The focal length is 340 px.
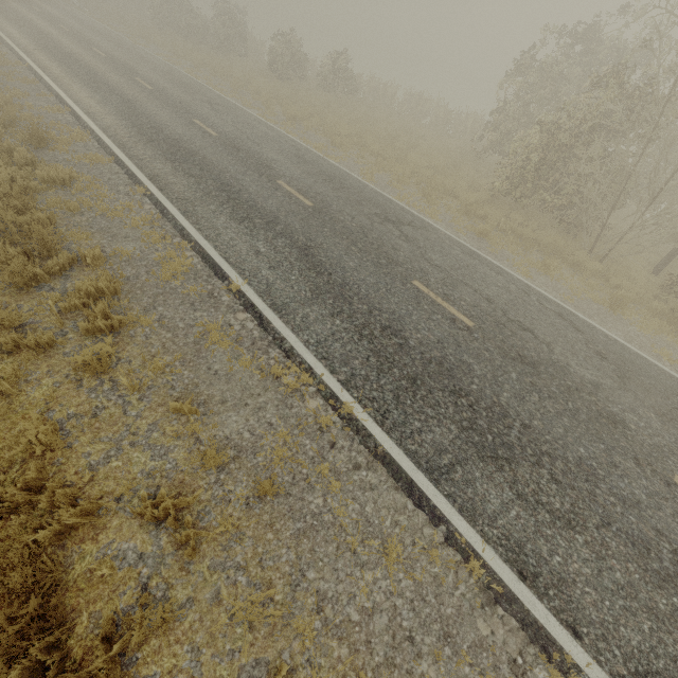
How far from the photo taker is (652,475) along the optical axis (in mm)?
5496

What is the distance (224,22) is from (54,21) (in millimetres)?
10772

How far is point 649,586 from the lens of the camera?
4.28 m

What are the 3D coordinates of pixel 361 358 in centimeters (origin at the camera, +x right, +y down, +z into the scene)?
(41, 35, 611)

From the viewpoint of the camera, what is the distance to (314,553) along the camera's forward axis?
398 cm

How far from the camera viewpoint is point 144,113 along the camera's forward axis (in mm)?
12758

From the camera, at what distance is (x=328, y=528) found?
4207 mm

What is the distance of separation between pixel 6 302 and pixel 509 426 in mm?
8651

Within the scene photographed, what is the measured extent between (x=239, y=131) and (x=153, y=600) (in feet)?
49.4

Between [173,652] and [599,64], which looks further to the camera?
[599,64]

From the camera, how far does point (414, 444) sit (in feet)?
16.7

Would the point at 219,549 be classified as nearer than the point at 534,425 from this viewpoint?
Yes

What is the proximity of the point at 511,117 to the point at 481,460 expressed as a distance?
1788cm

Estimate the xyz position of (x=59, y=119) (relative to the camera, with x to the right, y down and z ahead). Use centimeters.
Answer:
(-939, -739, 1140)

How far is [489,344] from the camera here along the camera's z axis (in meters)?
7.05

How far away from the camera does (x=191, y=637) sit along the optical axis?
328 centimetres

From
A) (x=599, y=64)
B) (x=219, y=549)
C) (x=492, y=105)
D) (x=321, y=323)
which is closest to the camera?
(x=219, y=549)

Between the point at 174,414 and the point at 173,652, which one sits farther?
the point at 174,414

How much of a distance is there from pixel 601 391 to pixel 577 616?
14.2 feet

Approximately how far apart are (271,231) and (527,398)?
6.81 m

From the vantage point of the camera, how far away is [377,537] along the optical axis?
4242mm

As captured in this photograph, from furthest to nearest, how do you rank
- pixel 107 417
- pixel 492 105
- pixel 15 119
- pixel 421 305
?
pixel 492 105 > pixel 15 119 > pixel 421 305 > pixel 107 417

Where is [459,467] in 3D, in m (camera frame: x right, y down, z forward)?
(1.76, 1.88, 4.96)
